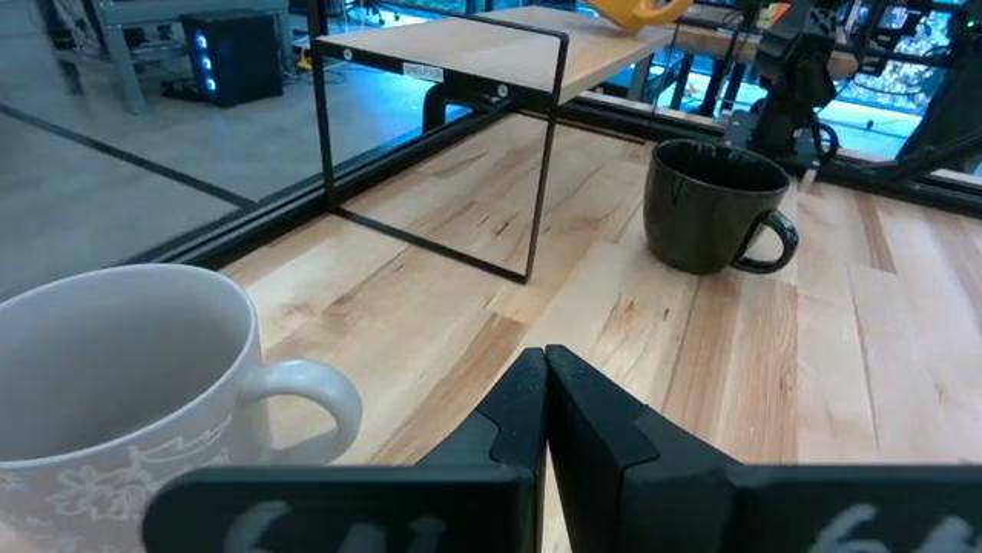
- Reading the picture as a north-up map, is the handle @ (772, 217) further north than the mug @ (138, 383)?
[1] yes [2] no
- 1
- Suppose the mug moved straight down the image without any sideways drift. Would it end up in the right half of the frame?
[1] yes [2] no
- 2
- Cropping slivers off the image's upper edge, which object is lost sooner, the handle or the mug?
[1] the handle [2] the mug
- 1
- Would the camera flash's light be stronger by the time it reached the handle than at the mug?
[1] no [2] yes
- 1
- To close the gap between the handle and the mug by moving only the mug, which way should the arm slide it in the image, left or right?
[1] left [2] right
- 2
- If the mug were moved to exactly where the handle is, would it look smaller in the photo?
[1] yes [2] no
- 1
